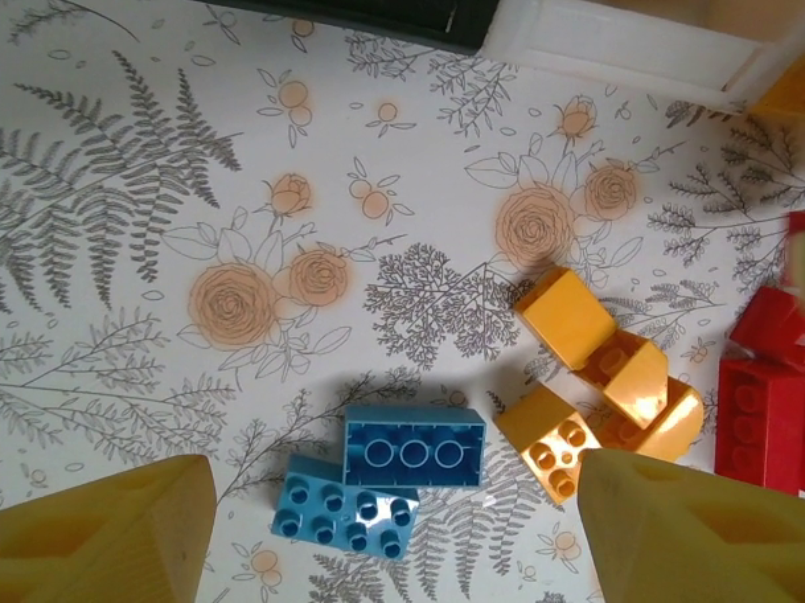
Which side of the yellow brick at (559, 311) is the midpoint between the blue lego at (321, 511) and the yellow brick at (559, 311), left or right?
left
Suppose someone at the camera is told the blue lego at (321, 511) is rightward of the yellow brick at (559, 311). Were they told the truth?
no
